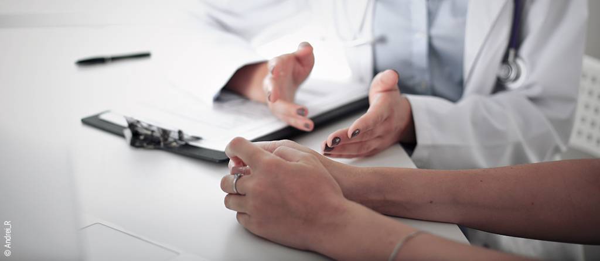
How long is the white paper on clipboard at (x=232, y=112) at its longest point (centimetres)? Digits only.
33.1
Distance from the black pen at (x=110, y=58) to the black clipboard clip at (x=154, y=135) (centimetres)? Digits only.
32.6
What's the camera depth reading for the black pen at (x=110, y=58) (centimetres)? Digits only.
102.2
